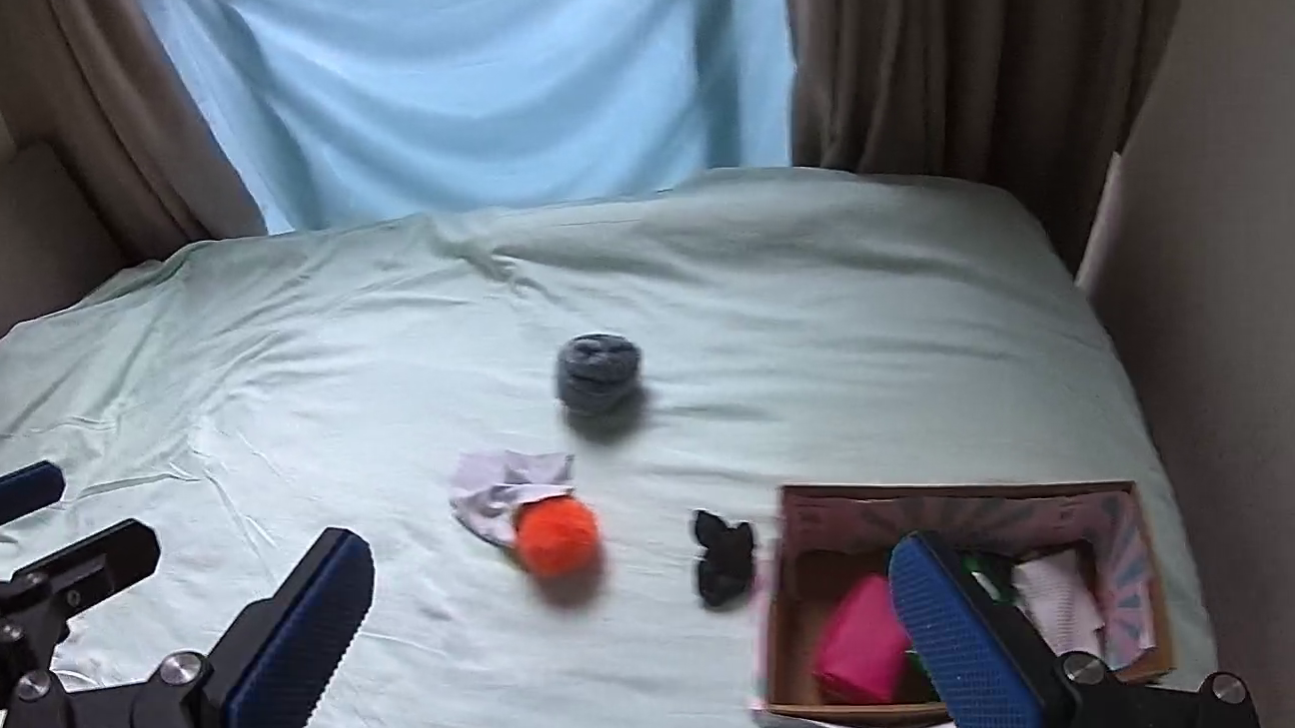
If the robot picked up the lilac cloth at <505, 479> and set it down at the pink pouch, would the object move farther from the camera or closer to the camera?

closer

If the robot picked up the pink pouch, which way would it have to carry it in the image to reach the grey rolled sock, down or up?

up

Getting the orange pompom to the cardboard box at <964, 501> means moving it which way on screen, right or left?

right

